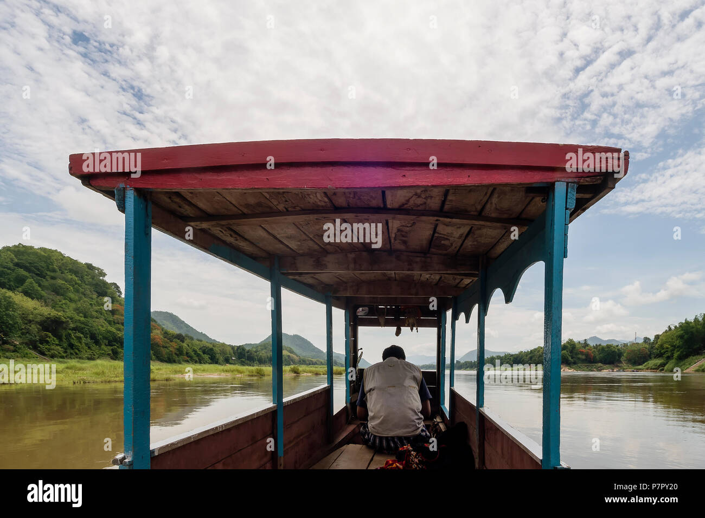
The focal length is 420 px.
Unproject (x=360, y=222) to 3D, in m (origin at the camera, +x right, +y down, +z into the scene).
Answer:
(0.06, -0.29, 3.33)

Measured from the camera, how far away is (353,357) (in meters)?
9.02

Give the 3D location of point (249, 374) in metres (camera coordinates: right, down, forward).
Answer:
(-14.99, 16.89, 61.16)

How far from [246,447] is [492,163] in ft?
9.71

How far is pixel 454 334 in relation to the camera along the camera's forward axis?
8141 mm

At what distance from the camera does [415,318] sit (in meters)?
9.14

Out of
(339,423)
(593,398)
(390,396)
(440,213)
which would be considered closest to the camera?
(440,213)

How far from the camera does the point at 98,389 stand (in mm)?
39125

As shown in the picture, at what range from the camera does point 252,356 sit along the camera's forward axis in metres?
63.2

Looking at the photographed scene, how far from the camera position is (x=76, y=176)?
2.22 meters

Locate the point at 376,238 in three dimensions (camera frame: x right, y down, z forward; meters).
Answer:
(0.21, -0.19, 3.72)

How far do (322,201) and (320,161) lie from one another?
0.64 metres

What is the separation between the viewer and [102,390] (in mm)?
38562

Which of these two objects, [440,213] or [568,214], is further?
[440,213]

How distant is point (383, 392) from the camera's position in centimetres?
364

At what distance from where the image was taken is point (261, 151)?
2.18 meters

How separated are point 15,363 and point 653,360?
9617cm

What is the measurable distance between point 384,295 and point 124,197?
177 inches

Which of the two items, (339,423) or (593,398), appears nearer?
(339,423)

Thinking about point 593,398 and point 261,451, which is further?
point 593,398

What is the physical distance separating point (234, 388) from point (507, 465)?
48.4 meters

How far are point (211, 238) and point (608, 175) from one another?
2729mm

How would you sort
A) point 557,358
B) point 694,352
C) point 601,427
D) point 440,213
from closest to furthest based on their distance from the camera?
point 557,358
point 440,213
point 601,427
point 694,352
